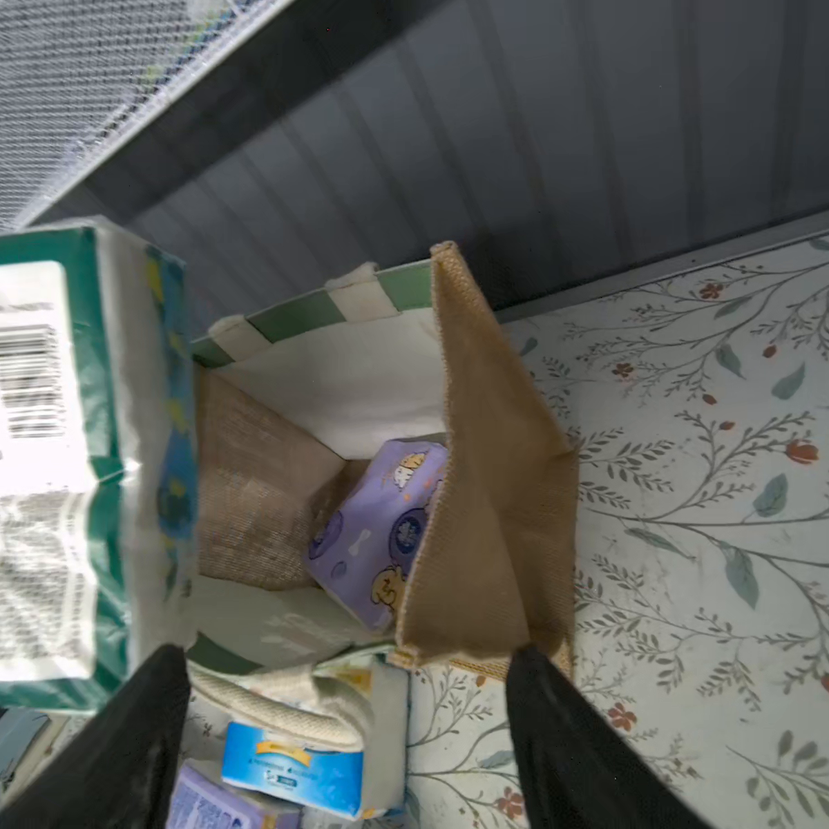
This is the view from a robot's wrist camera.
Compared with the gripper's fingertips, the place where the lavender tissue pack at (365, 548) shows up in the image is higher.
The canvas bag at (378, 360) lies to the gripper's right.
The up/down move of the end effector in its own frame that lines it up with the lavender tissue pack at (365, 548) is 6.1 inches down.
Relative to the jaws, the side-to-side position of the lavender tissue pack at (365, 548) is 0.3 inches right.
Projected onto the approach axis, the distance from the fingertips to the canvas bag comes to 9.8 inches.
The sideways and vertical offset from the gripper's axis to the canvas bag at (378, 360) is 0.7 inches right and 1.3 inches down.
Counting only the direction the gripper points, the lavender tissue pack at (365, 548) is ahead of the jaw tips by 8.1 inches.
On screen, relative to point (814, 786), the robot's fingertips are higher.
